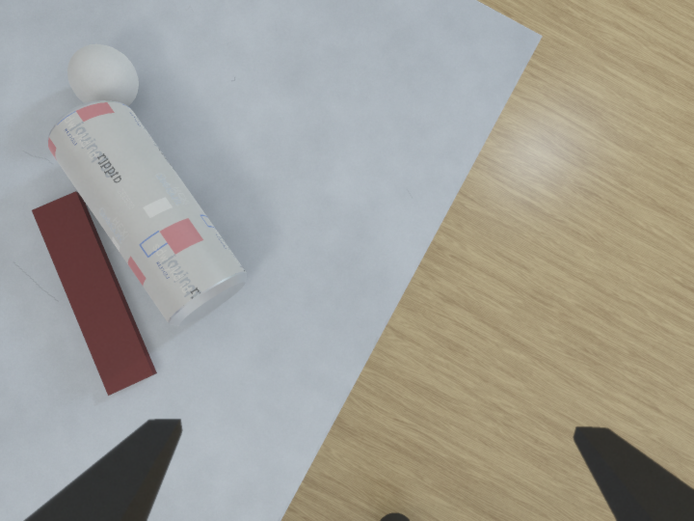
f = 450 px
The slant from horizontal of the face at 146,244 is 13°.
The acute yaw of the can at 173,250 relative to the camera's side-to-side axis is 54°.
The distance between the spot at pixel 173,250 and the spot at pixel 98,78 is 4.7 in.
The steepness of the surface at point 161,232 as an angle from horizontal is 11°.
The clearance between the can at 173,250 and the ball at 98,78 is 0.2 in.
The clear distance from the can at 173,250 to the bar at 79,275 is 0.6 in.
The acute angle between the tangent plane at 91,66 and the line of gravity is 81°.
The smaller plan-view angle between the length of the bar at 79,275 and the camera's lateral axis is 65°.
